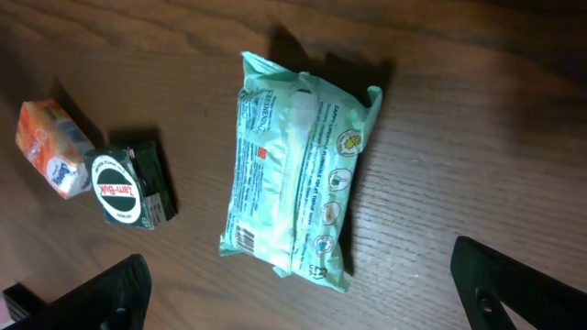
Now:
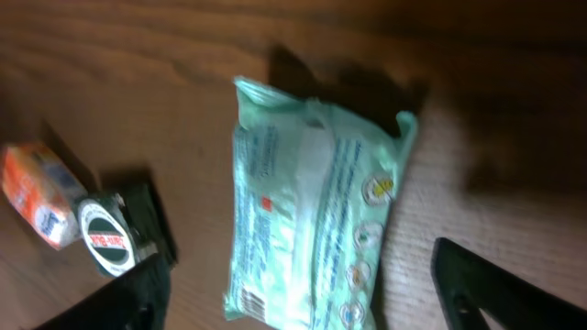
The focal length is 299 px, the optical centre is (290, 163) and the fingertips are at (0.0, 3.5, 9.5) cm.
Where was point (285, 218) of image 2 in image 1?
[276, 164]
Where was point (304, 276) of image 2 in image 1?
[288, 212]
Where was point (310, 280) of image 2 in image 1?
[293, 216]
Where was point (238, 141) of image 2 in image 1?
[242, 101]
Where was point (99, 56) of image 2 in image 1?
[116, 23]
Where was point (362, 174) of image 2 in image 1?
[338, 131]
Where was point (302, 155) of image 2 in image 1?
[292, 114]
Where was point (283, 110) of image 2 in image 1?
[280, 78]
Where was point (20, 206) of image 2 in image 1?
[33, 157]
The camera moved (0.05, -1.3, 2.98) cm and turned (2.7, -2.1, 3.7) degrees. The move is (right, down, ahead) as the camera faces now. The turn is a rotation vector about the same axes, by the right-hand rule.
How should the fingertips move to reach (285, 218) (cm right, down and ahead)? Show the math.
Match in image 1: (276, 164)
Lens distortion: small
Corrected for the turn = (276, 164) rotated by (-2.7, 2.1, -3.7) degrees = (288, 179)
Shift in y = 179 - 218 = -39 px
Pixels from centre = 179 - 163 = 16 px
Depth = (focal length * move down - pixels from centre * move ahead) / shift = (299 * (-1.3) - 16 * 2.98) / (-39) = (-388.7 - 47.68) / (-39) = -436.38 / (-39) = 11.2 cm
Right of the camera = (x - centre x) * depth / focal length = (285 - 290) * 11.2 / 299 = -0.2 cm
Down from the camera = (y - centre y) * depth / focal length = (218 - 163) * 11.2 / 299 = 2.1 cm
Offset = (right, down, depth) - fingertips = (-0.2, 2.1, 11.2) - (0.0, 3.5, 9.5) = (-0.2, -1.4, 1.7) cm
If I closed now, would that point be between the fingertips? no
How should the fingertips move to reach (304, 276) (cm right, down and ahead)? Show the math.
Match in image 1: (288, 212)
Lens distortion: small
Corrected for the turn = (288, 212) rotated by (-2.7, 2.1, -3.7) degrees = (303, 226)
Shift in y = 226 - 276 = -50 px
Pixels from centre = 226 - 163 = 63 px
Depth = (focal length * move down - pixels from centre * move ahead) / shift = (299 * (-1.3) - 63 * 2.98) / (-50) = (-388.7 - 187.74) / (-50) = -576.44 / (-50) = 11.5 cm
Right of the camera = (x - centre x) * depth / focal length = (304 - 290) * 11.5 / 299 = 0.5 cm
Down from the camera = (y - centre y) * depth / focal length = (276 - 163) * 11.5 / 299 = 4.3 cm
Offset = (right, down, depth) - fingertips = (0.5, 4.3, 11.5) - (0.0, 3.5, 9.5) = (0.5, 0.8, 2.0) cm
If I closed now, would that point be between the fingertips? maybe
